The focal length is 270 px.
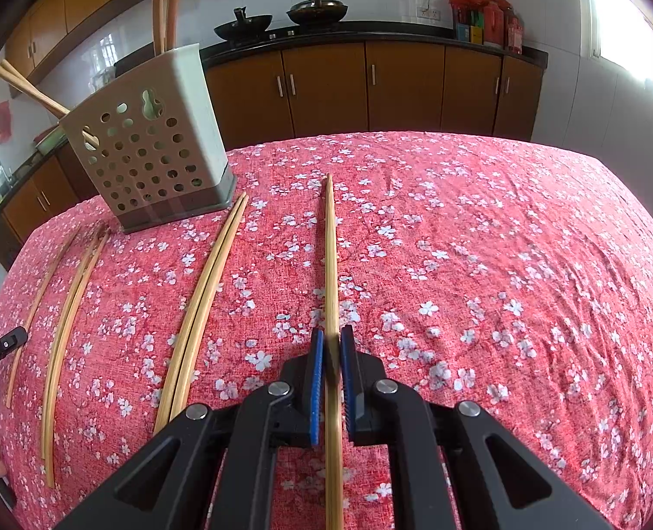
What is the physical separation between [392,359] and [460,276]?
0.227 feet

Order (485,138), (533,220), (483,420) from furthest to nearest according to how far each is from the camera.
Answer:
(485,138) → (533,220) → (483,420)

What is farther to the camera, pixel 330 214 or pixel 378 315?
pixel 330 214

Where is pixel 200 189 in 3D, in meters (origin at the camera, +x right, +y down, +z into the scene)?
(-0.107, -0.065, 0.204)

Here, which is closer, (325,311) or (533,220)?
(325,311)

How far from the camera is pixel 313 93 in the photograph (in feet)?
3.566

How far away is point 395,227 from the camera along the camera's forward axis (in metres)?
0.184

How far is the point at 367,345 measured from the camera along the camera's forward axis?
0.129 m

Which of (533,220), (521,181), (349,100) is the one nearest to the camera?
(533,220)

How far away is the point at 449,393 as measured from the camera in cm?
10.5

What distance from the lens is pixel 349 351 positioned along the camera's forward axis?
94mm

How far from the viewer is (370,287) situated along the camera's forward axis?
0.496 feet

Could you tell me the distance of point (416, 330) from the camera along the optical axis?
0.130 metres

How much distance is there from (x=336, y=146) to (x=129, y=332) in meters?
0.269

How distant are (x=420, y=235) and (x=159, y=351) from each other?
0.187m

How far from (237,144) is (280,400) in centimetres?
141.3

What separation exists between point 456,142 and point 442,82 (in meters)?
1.193

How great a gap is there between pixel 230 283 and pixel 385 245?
0.103m

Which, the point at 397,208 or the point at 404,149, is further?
the point at 404,149

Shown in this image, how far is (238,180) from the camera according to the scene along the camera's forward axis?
0.250 meters

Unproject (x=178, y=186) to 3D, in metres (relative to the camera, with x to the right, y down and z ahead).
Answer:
(-0.128, -0.068, 0.198)

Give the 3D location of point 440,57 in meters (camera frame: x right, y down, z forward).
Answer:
(0.564, -1.045, 0.946)

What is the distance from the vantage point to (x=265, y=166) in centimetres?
26.3
